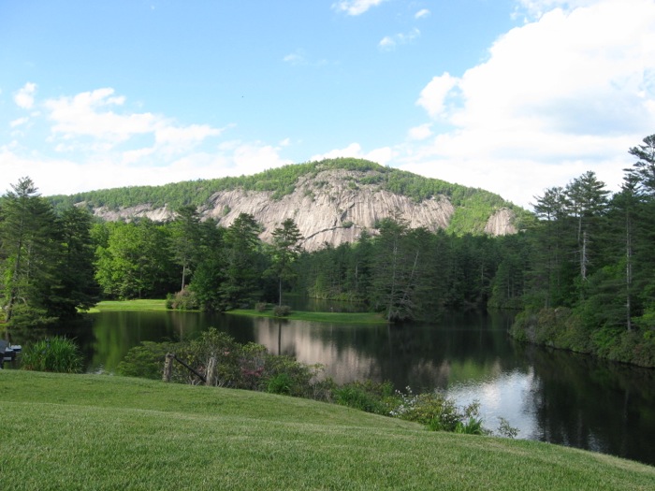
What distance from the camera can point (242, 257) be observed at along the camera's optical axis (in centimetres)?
5912

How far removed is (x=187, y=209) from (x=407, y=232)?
28.9m

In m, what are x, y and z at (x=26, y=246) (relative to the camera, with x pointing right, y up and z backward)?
(-22.07, -0.07, -34.88)

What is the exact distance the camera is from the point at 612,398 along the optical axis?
74.9 ft

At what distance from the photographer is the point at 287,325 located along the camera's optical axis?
45.5 m

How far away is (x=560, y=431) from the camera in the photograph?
58.2ft

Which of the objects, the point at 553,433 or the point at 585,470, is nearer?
the point at 585,470

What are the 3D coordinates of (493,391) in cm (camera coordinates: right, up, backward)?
(818, -719, -2342)

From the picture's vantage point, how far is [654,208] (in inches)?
1168

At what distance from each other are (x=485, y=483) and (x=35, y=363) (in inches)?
644

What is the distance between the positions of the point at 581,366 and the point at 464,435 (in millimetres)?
25823

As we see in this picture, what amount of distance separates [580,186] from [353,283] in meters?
42.8

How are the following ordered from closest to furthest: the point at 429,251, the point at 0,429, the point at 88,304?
the point at 0,429
the point at 88,304
the point at 429,251

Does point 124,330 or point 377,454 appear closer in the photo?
point 377,454

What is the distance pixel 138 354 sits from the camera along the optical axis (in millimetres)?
18516

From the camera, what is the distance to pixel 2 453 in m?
5.22

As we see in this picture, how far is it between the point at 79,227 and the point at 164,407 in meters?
40.9

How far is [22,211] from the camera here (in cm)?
3409

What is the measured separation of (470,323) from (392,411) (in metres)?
39.9

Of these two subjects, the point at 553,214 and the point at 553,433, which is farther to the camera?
the point at 553,214

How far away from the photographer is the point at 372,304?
193ft

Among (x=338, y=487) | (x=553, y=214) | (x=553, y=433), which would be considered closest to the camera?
(x=338, y=487)

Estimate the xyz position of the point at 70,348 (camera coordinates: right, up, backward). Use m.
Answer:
(-9.30, -3.73, -17.22)
